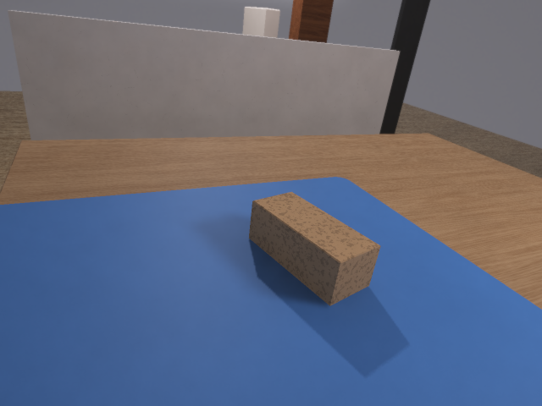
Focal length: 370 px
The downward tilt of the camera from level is 26 deg.
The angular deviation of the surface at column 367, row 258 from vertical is 0 deg.
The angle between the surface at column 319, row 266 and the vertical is 0 deg.
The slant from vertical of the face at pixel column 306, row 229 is 90 deg.
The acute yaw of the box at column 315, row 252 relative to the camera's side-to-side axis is 52 deg.
